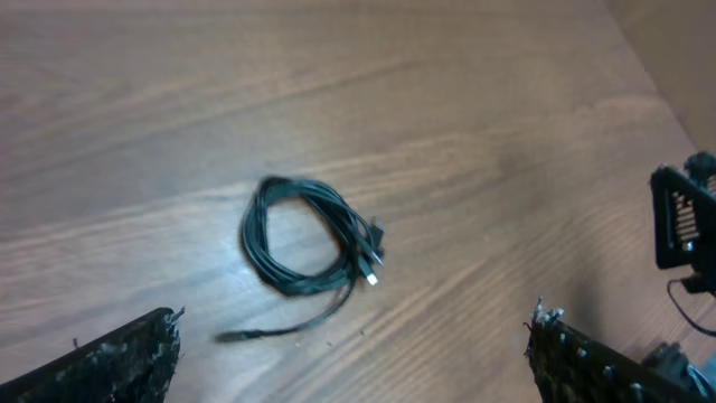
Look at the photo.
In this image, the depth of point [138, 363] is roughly 7.8 cm.
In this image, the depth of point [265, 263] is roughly 32.3 cm.
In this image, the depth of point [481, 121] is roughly 51.6 cm.
